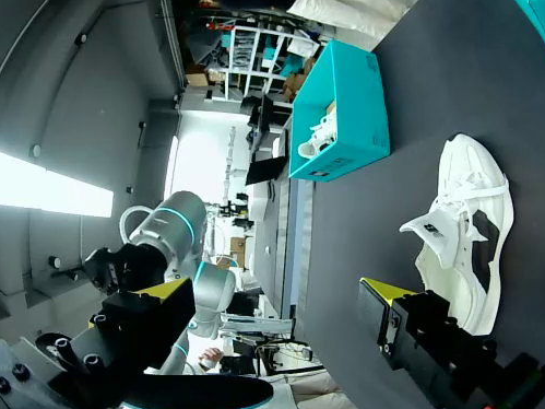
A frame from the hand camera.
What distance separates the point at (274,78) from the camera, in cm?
The camera is 378.6 cm from the point at (274,78).
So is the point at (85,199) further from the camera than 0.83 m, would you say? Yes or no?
Yes
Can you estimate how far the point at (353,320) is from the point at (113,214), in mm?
It comes to 4419 mm.
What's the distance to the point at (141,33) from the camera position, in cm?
About 243.2 cm from the camera.
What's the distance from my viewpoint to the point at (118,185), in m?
About 3.687 m from the camera.
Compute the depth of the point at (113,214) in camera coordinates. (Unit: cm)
It's about 356.6 cm away.
